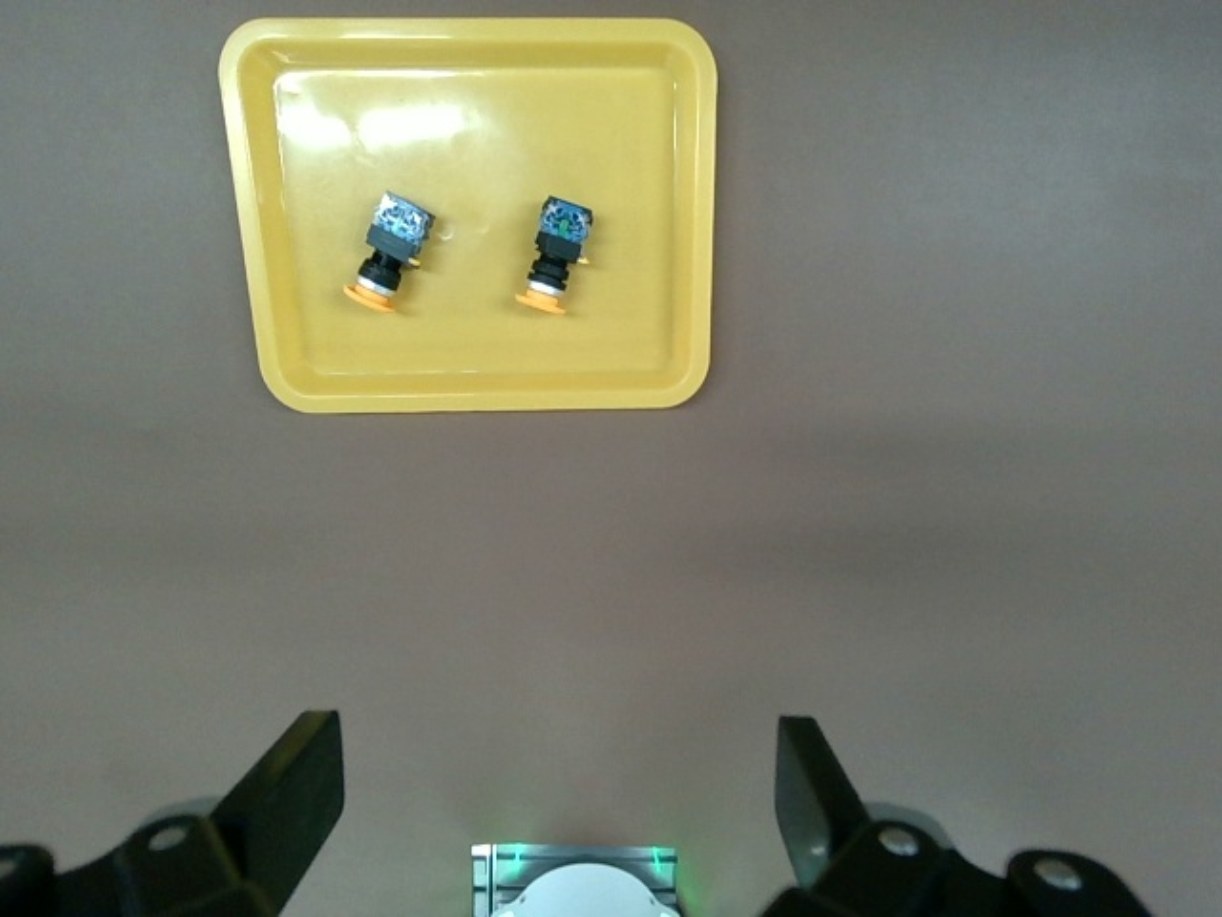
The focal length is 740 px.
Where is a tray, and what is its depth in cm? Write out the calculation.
Position in the image: (289, 365)
Edges: (237, 215), (715, 215)
Apparent size = 715 - 237 = 478 px
Physical size: about 33.6 cm
Distance from the camera = focal length * physical size / apparent size = 740 * 33.6 / 478 = 52.0 cm
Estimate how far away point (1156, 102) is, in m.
0.537
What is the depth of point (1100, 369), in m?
0.590
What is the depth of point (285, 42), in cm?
49.1
